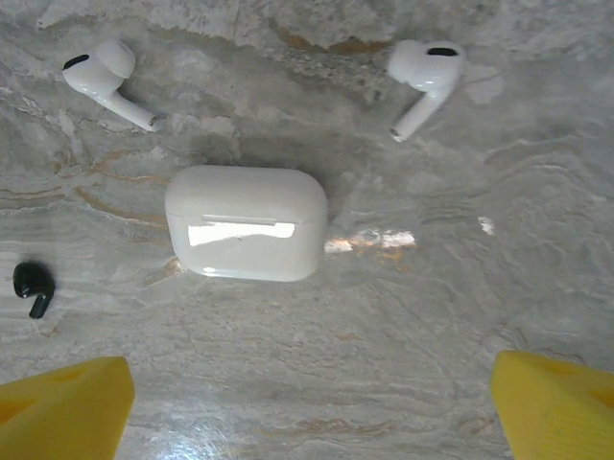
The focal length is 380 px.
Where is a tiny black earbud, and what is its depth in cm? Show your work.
Pixel: (33, 280)
Endpoints: (21, 263), (47, 306)
Size in pixels = √((47 - 21)² + (306 - 263)²) = 50 px
Actual size ≈ 2.4 cm
Distance from the camera = focal length · actual size / size in pixels = 380 · 2.4 / 50 = 18.2 cm
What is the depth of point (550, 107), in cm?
12.4
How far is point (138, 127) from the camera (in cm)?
14.1
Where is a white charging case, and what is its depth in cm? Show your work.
Pixel: (244, 222)
Endpoints: (167, 219), (325, 227)
Size in pixels = √((325 - 167)² + (227 - 219)²) = 158 px
Actual size ≈ 5.7 cm
Distance from the camera = focal length · actual size / size in pixels = 380 · 5.7 / 158 = 13.7 cm
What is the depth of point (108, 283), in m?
0.176
